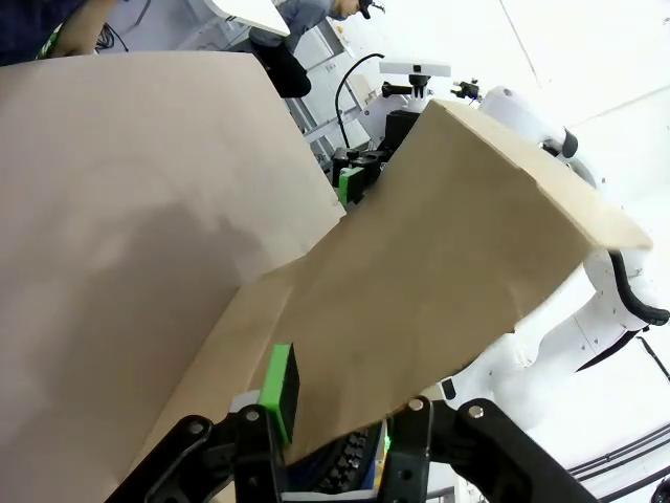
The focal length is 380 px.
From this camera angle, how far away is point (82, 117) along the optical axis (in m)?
0.252

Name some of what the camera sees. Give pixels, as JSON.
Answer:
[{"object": "lid", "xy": [439, 272]}]

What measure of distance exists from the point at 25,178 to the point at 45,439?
167mm

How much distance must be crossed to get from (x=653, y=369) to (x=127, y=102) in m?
3.203

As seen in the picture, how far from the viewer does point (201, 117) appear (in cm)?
42.8

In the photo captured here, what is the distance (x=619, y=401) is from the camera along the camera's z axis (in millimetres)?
2030

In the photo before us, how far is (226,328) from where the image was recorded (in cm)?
30.3

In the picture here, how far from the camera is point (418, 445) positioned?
0.095 metres

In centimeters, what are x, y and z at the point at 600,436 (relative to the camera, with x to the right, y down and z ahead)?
(180.8, 122.9, 195.9)

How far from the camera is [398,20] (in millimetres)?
3301

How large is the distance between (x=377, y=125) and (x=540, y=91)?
3840mm

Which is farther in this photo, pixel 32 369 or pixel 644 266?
pixel 644 266

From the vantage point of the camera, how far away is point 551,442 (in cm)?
212.8

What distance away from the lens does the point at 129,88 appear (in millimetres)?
318

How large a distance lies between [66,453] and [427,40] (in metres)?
4.080

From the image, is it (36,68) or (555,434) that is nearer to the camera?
(36,68)

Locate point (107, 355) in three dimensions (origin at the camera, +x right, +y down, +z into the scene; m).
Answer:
(-0.152, 0.064, 0.212)

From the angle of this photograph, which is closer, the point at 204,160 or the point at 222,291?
the point at 222,291
